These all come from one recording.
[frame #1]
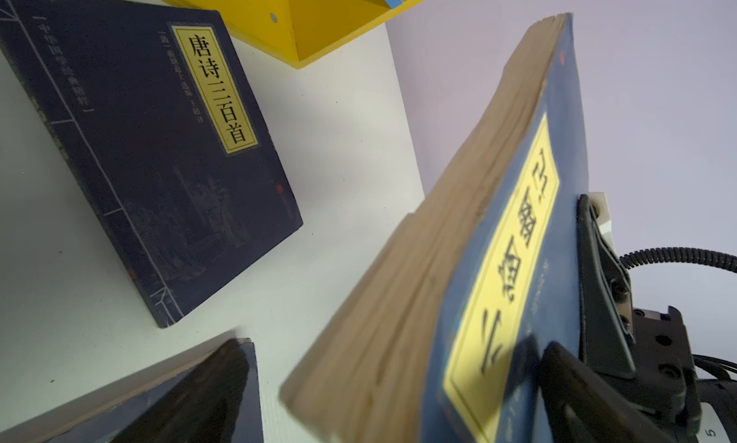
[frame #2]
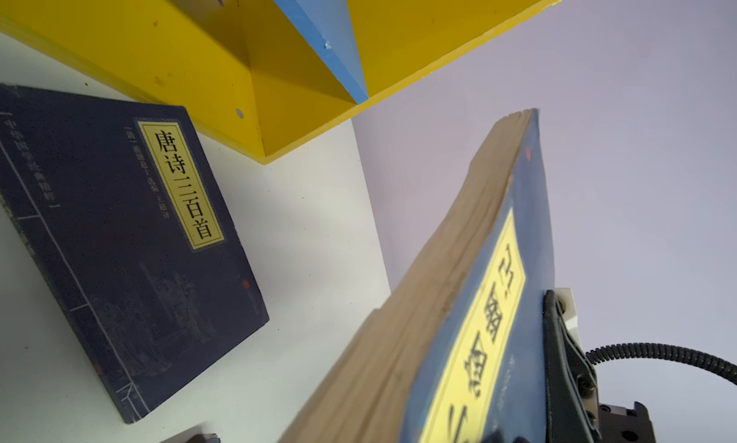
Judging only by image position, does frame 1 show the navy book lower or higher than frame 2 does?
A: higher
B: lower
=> A
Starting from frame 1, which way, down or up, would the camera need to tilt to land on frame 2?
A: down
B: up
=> B
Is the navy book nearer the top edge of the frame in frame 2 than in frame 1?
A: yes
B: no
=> B
